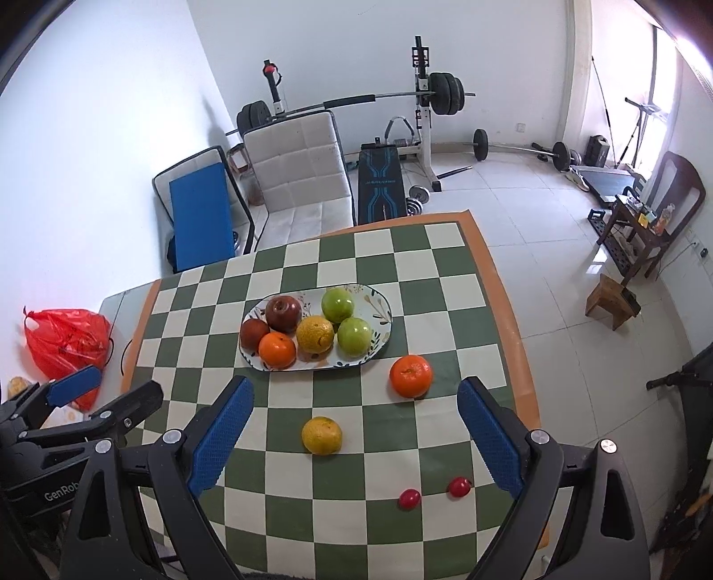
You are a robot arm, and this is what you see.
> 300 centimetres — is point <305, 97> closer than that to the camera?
Yes
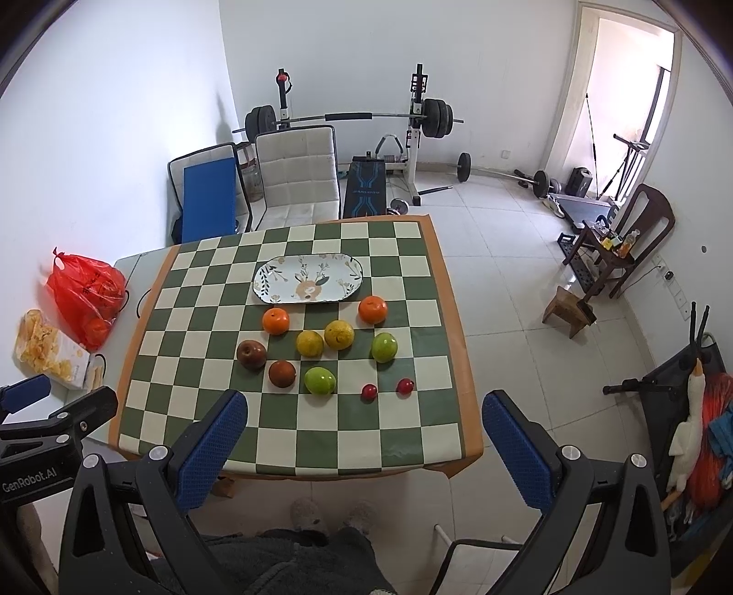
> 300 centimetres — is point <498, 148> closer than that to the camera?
Yes
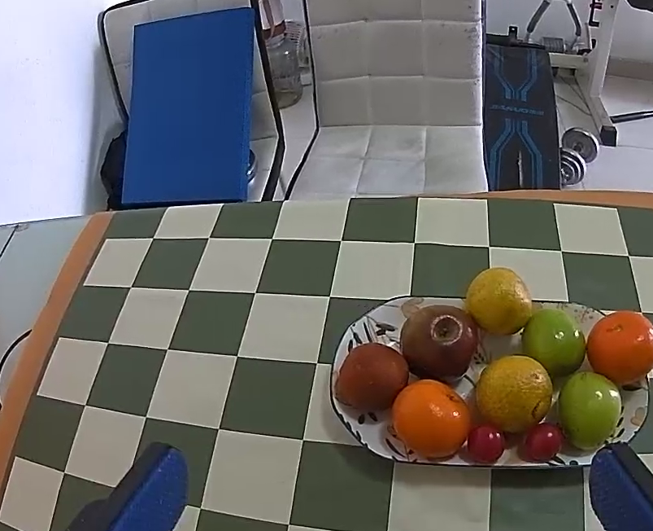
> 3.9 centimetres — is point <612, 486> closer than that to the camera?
No
